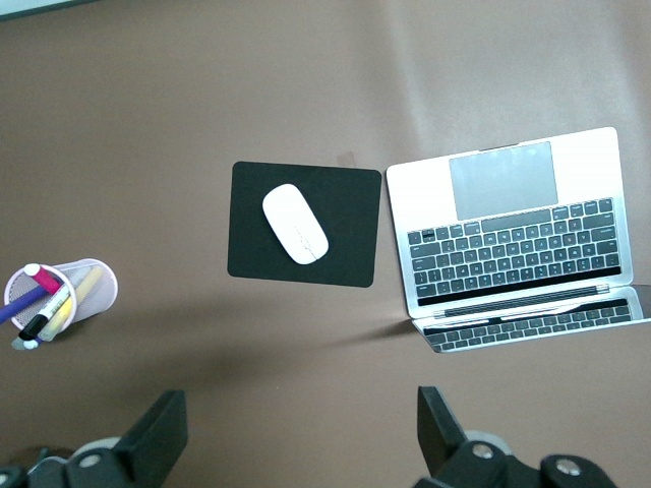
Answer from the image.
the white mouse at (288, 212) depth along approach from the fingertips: 370mm
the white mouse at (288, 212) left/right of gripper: Left
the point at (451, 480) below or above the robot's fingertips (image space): Below
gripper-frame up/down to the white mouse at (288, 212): Up 77mm
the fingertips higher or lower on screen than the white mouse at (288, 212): Lower
